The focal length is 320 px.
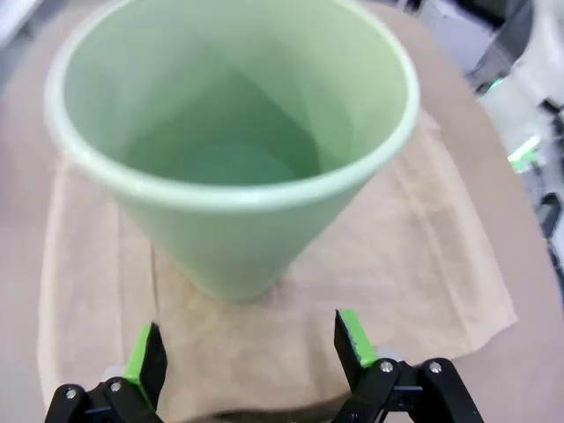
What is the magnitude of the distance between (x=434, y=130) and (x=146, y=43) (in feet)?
0.966

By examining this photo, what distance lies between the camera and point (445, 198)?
0.769 ft

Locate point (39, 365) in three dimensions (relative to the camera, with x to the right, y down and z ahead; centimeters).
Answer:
(-16.3, 10.1, 16.1)

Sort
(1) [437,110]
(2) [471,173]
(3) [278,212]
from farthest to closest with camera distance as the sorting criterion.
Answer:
(1) [437,110] → (2) [471,173] → (3) [278,212]

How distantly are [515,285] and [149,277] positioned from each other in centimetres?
30.9

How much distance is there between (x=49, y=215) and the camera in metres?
0.208

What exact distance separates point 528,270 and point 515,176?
113 millimetres

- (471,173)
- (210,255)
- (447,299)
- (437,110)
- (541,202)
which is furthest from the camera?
(541,202)

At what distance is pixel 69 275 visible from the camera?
178 mm

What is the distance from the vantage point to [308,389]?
0.169 metres

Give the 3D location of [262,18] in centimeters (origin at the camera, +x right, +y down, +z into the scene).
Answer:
(-0.5, -7.5, 10.4)

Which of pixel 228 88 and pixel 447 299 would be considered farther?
pixel 447 299

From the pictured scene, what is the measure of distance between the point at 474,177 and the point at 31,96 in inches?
18.76

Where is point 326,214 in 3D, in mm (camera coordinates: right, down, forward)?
(12, -1, 77)

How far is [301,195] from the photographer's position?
61mm

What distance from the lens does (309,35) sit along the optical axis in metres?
0.106

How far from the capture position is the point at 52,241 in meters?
0.196

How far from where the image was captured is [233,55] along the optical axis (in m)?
0.118

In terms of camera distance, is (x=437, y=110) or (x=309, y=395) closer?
(x=309, y=395)

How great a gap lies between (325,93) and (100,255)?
171 millimetres

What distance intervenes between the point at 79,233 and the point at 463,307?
0.273 meters

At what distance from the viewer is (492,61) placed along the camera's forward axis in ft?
6.866

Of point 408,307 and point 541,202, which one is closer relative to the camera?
point 408,307
